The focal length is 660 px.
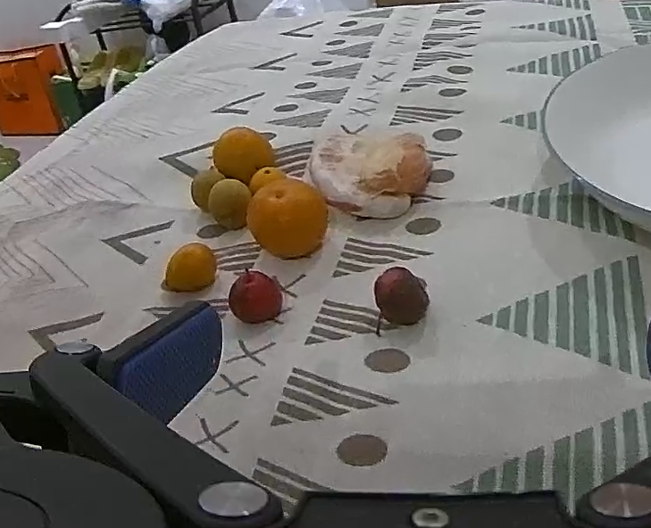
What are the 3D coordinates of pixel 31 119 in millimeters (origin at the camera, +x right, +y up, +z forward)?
(-1241, 545, 2552)

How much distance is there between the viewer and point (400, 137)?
0.385 metres

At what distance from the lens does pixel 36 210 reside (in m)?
0.464

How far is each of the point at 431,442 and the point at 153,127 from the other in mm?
381

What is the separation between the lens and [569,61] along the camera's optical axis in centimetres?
46.2

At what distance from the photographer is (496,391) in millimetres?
255

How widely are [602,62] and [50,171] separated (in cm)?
42.0

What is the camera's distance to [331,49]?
0.590m

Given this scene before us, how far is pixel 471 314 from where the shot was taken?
0.294m

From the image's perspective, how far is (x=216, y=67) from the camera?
61.8 centimetres

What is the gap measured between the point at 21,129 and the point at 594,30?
8.671 ft

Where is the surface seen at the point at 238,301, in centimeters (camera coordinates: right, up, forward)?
(-4.1, -1.9, 31.8)

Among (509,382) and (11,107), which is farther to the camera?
(11,107)

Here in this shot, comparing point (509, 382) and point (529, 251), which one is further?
point (529, 251)

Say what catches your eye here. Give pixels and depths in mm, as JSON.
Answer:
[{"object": "large orange", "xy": [287, 218], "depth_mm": 340}, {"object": "small orange fruit", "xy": [191, 267], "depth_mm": 347}]

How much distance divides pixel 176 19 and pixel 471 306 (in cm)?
193.7

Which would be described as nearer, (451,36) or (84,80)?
(451,36)

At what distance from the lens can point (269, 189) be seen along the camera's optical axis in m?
0.349
